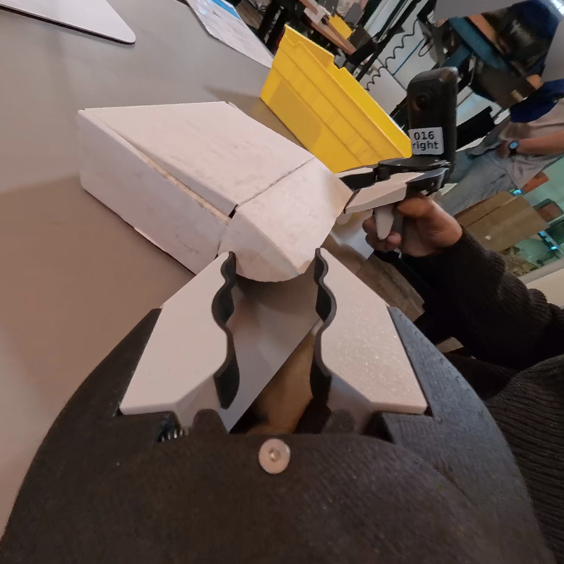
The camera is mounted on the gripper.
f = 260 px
Could you estimate how far the grey table near (34, 269) is from the camera? Give it in inches. Digits only.

5.3

Length of the straight line joining the spot at pixel (87, 146) and the grey table near (34, 269)? Give it in inches. Digits only.

3.0

What's the z-distance of the spot at pixel (536, 121) from the camera? Give it in inches. Digits only.

57.1

What's the camera's distance to the spot at pixel (512, 222)? Give it in inches. Digits only.

135.1

Judging from the image, how far is the spot at pixel (200, 397) from the spot at pixel (227, 394)? Give it in inches. Digits only.

0.4

